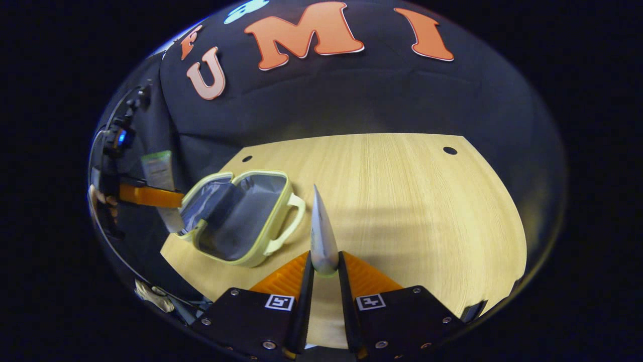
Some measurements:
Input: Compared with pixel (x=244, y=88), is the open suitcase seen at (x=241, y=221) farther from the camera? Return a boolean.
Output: False
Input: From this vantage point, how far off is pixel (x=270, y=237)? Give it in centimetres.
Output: Approximately 30.4 cm.
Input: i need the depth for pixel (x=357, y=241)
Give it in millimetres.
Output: 305 mm or so.
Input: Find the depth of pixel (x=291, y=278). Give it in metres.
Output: Approximately 0.095 m.
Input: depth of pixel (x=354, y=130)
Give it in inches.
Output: About 23.7 in.
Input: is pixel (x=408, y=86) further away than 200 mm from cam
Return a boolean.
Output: True
